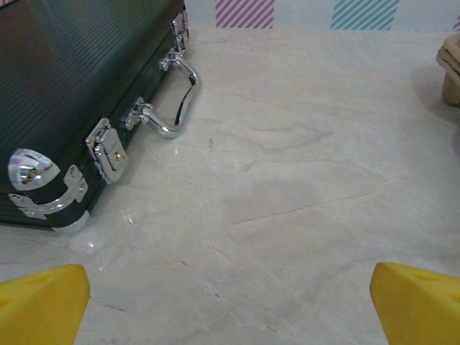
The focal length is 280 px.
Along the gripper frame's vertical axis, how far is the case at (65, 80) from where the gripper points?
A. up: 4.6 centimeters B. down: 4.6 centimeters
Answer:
A
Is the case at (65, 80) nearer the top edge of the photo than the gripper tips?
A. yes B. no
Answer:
A
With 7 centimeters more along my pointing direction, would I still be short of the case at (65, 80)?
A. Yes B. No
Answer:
A
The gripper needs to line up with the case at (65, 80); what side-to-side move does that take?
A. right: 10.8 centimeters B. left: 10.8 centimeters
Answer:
B
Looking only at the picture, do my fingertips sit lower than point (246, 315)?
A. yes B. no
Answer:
B
